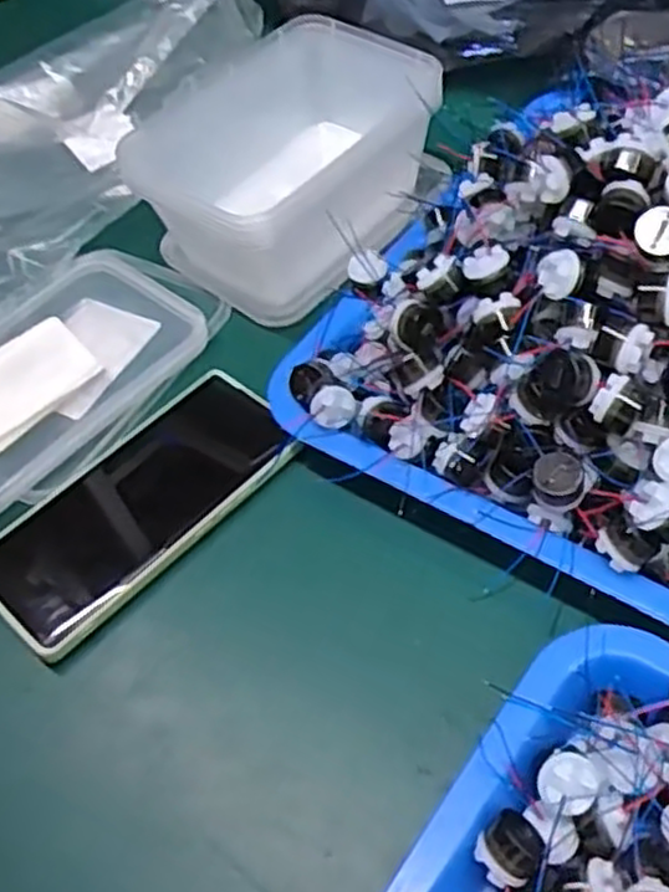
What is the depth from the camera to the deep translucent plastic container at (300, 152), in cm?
52.6
